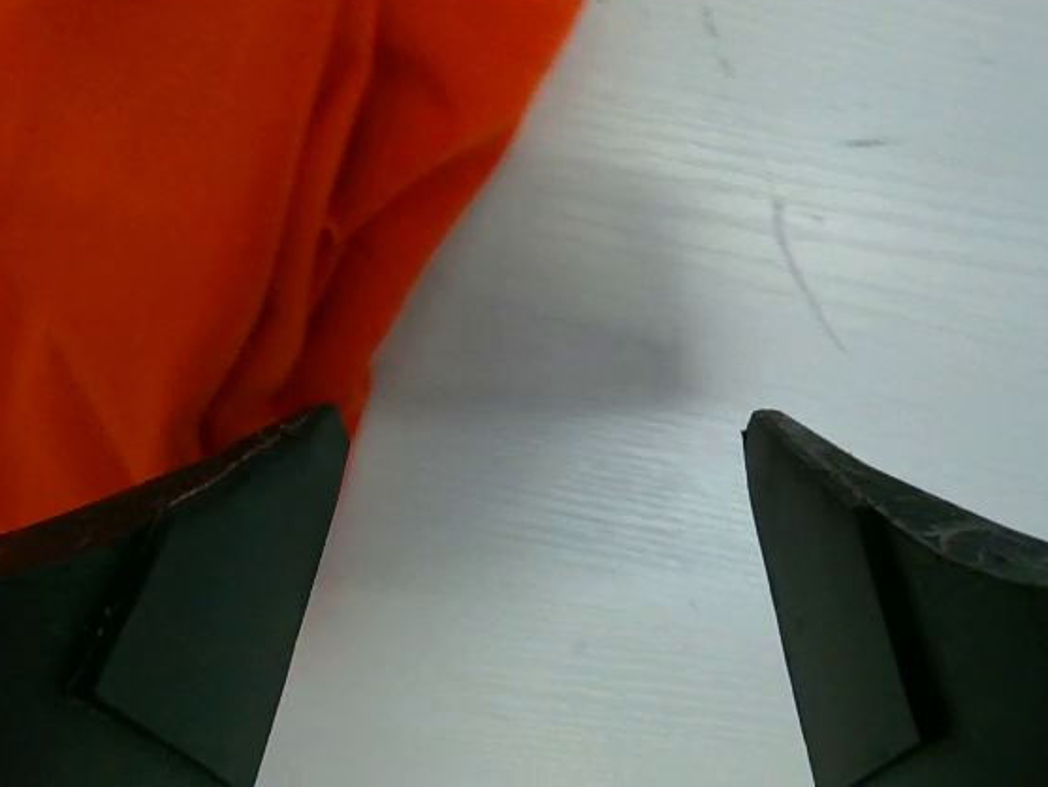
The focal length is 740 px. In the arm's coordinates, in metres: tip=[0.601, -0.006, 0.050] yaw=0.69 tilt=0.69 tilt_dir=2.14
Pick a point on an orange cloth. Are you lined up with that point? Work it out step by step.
Orange cloth: at (253, 89)
Spot straight below the gripper: (535, 392)
Error right in the picture ~ -0.049 m
Error up in the picture ~ 0.064 m
Picture right, in the arm's axes = (cos(yaw), sin(yaw)) = (cos(0.69), sin(0.69)) = (0.771, 0.637)
Picture up, in the arm's axes = (-sin(yaw), cos(yaw)) = (-0.637, 0.771)
Move = error right * picture right + error up * picture up = -0.049 * (0.771, 0.637) + 0.064 * (-0.637, 0.771) = (-0.079, 0.018) m
Goal = tip + move = (0.601, -0.006) + (-0.079, 0.018) = (0.522, 0.012) m
Length of the move = sqrt((-0.079)**2 + 0.018**2) = 0.081 m
Lined up (within 0.02 m)? 0.081 >= 0.02, so no
